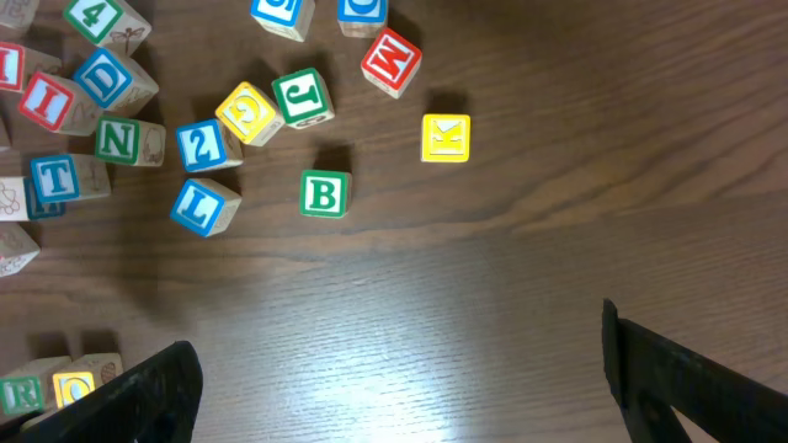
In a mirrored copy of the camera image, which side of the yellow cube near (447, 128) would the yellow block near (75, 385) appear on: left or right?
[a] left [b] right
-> [b] right
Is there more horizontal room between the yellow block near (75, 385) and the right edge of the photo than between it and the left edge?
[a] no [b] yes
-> [b] yes
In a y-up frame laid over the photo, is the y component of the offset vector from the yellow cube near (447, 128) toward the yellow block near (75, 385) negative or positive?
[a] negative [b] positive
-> [a] negative
